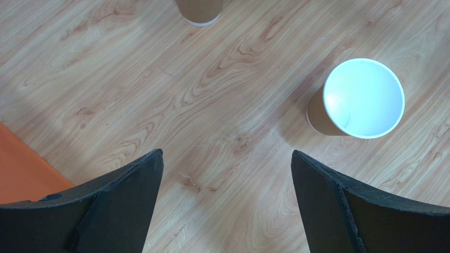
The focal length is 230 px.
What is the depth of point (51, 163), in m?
0.312
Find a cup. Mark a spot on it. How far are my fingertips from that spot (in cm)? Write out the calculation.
Where the fingertips would meet: at (227, 157), depth ≈ 14.9 cm
Cup: at (200, 11), depth ≈ 31.0 cm
Forward = object depth - fingertip depth = 31.0 - 14.9 = 16.1 cm
Right of the fingertips ≈ -3.7 cm
Down from the fingertips ≈ -18.0 cm
Total distance = √(forward² + right² + down²) = √(16.1² + (-3.7)² + (-18.0)²) = 24.4 cm
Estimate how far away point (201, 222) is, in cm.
30.6
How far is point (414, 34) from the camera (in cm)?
35.6
